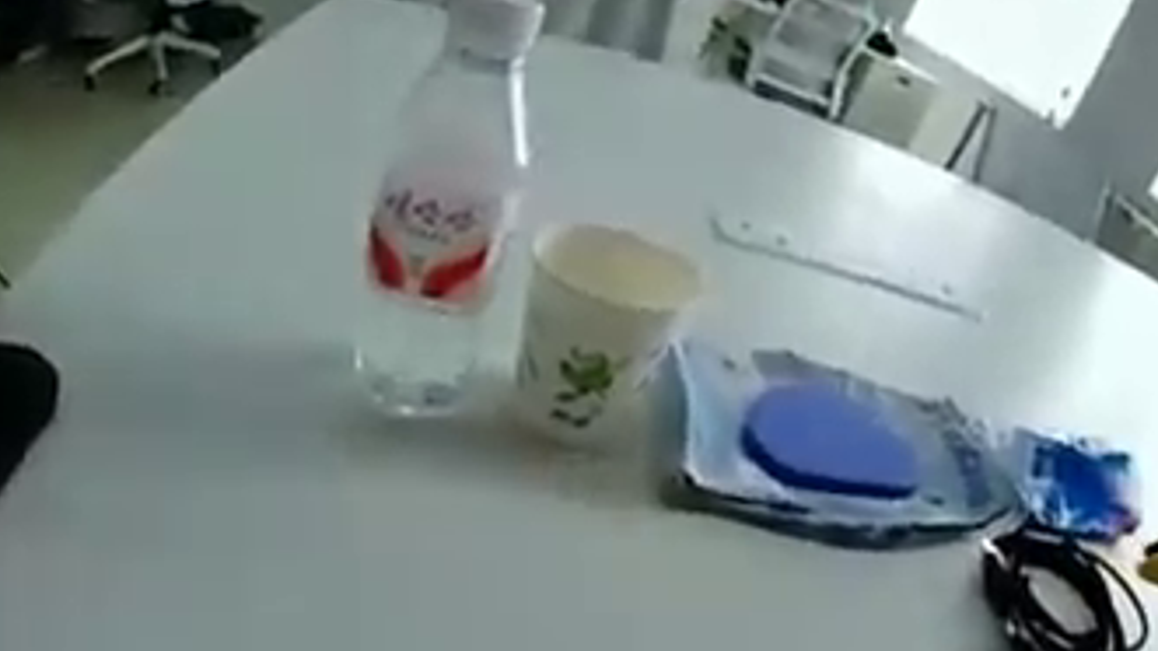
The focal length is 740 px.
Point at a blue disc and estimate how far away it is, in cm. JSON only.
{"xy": [806, 432], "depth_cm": 37.8}
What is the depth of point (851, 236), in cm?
69.3
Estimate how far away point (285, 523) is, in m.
0.240
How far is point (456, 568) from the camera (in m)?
0.256
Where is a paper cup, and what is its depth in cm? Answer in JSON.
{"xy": [582, 327], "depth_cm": 28.0}
